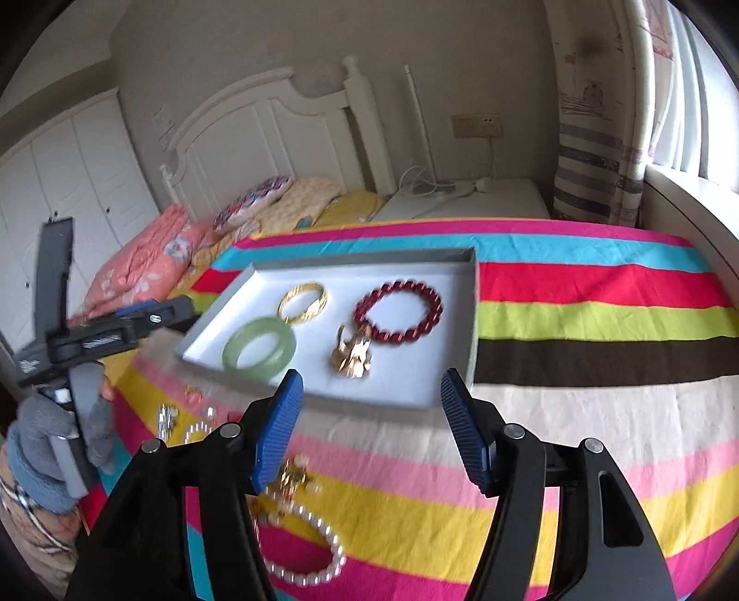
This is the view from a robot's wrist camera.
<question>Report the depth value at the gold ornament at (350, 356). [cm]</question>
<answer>21.0</answer>
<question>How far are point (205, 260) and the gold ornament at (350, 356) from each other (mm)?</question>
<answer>1049</answer>
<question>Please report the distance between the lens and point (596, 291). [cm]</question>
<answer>20.5</answer>
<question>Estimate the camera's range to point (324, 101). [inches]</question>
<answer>34.1</answer>
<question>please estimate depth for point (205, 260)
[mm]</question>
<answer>1000</answer>
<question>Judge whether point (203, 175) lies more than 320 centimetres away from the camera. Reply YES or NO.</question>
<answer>NO</answer>
